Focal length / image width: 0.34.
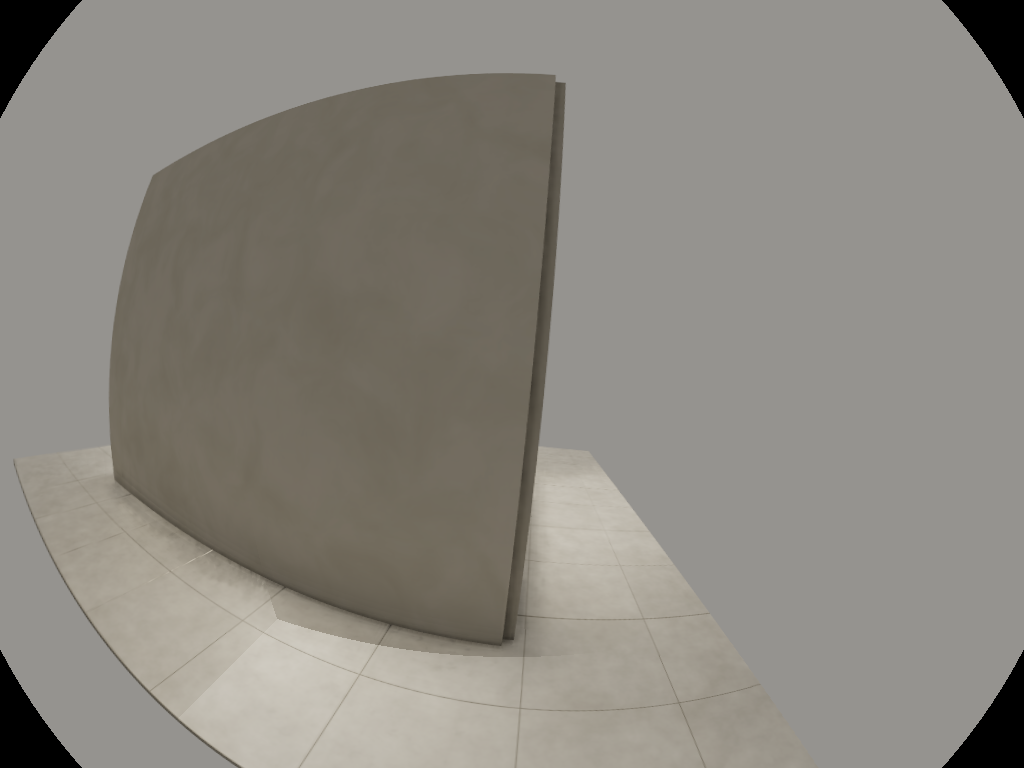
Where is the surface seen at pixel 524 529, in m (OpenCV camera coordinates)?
(0.047, 0.552, 1.240)

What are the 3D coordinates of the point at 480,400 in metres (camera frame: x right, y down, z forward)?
(-0.109, 0.057, 1.200)

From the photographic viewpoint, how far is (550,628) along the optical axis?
52.98 inches

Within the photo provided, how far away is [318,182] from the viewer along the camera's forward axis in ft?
4.109

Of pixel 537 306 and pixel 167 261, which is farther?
pixel 167 261

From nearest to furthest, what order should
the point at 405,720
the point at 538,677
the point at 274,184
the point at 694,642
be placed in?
the point at 405,720
the point at 538,677
the point at 694,642
the point at 274,184

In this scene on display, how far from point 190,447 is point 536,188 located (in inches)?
85.57

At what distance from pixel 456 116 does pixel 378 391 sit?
1.236 meters

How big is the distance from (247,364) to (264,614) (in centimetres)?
114.8

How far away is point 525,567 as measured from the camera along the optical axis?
6.369ft

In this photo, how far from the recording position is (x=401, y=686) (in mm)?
876

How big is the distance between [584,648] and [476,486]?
0.912 meters

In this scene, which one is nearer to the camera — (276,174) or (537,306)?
(537,306)

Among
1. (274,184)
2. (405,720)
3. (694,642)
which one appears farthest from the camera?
(274,184)

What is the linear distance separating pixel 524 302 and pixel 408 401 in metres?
0.544

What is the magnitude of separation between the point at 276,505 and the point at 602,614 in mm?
1667

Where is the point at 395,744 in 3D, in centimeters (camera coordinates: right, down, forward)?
(-35.6, 110.1, 60.4)

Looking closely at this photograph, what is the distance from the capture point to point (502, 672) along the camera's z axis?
1.032 metres

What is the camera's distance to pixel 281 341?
126.0cm

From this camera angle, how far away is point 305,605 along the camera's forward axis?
1.193 meters

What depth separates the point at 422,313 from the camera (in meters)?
1.214

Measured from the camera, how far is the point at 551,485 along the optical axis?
381.4 centimetres

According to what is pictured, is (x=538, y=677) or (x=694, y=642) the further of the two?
(x=694, y=642)
